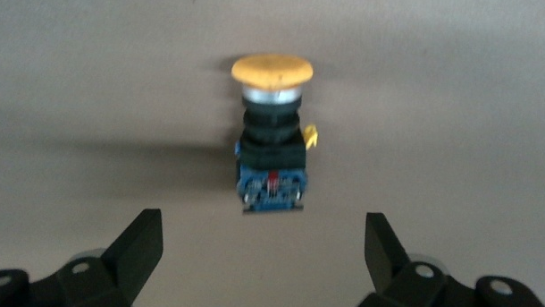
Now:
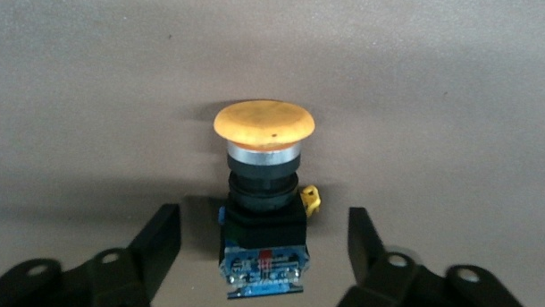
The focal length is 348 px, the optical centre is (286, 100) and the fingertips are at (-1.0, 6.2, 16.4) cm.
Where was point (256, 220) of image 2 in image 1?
[265, 149]
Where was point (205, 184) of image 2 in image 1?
[223, 125]
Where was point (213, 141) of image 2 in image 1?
[231, 89]
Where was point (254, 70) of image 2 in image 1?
[263, 29]
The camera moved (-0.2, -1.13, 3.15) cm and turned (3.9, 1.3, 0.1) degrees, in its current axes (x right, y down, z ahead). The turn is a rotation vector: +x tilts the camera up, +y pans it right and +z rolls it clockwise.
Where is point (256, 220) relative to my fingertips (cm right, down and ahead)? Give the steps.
Same point in image 1: (265, 149)
Lens distortion: small
Without the rotation = (265, 149) rotated by (-3.9, -1.3, -0.1) degrees = (257, 174)
Disparity in y = 174 - 220 = -46 px
Pixels from centre = 174 - 100 = 74 px
Depth = (focal length * move down - pixels from centre * move ahead) / disparity = (348 * (-1.13) - 74 * 3.15) / (-46) = (-393.24 - 233.1) / (-46) = -626.34 / (-46) = 13.6 cm
Right of the camera = (x - centre x) * depth / focal length = (256 - 286) * 13.6 / 348 = -1.2 cm
Down from the camera = (y - centre y) * depth / focal length = (220 - 100) * 13.6 / 348 = 4.7 cm
Offset = (right, down, depth) - fingertips = (-1.2, 4.7, 13.6) - (-1.0, 6.2, 16.4) = (-0.2, -1.5, -2.8) cm
Is that point where the fingertips would close? maybe
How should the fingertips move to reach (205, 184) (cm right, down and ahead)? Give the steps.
Same point in image 1: (223, 125)
Lens distortion: small
Without the rotation = (223, 125) rotated by (-3.9, -1.3, -0.1) degrees = (214, 149)
Disparity in y = 149 - 184 = -35 px
Pixels from centre = 149 - 100 = 49 px
Depth = (focal length * move down - pixels from centre * move ahead) / disparity = (348 * (-1.13) - 49 * 3.15) / (-35) = (-393.24 - 154.35) / (-35) = -547.59 / (-35) = 15.6 cm
Right of the camera = (x - centre x) * depth / focal length = (205 - 286) * 15.6 / 348 = -3.6 cm
Down from the camera = (y - centre y) * depth / focal length = (184 - 100) * 15.6 / 348 = 3.8 cm
Offset = (right, down, depth) - fingertips = (-3.6, 3.8, 15.6) - (-1.0, 6.2, 16.4) = (-2.6, -2.4, -0.8) cm
Is that point where the fingertips would close? no
